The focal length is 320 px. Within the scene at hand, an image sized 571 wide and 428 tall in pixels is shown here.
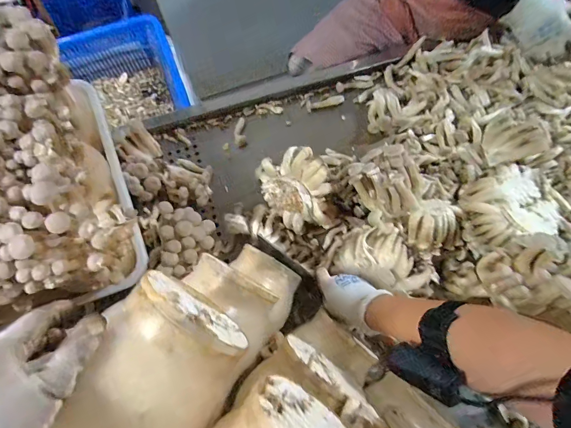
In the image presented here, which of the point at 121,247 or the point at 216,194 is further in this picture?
the point at 216,194

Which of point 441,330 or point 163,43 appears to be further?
point 163,43

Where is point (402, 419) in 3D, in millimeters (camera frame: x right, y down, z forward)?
(145, 255, 400)

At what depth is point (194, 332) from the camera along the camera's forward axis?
0.821 feet

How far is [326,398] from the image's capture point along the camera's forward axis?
1.107ft

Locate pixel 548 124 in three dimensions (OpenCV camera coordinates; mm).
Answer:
(571, -195, 703)

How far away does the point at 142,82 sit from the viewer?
48.29 inches

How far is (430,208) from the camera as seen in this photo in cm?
58.6

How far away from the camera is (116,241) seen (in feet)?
1.532

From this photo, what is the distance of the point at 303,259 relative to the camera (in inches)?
25.54

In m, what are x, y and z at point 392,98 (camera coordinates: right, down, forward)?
(0.251, -0.269, 0.756)

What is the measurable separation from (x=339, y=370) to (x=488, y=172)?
0.520 meters

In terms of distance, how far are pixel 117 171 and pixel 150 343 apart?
1.598 feet

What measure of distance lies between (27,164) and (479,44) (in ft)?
3.017

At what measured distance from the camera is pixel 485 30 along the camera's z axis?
0.731 metres

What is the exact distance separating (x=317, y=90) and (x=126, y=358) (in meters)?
0.748

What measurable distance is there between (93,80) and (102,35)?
7.07 inches

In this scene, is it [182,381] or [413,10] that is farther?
[413,10]

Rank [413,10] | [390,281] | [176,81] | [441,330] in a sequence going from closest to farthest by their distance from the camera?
[441,330] < [390,281] < [413,10] < [176,81]

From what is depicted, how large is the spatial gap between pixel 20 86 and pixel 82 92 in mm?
182

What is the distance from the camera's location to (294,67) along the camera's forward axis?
83.2 centimetres

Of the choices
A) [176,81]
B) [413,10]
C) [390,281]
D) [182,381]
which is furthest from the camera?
[176,81]

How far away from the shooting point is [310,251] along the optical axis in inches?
25.87
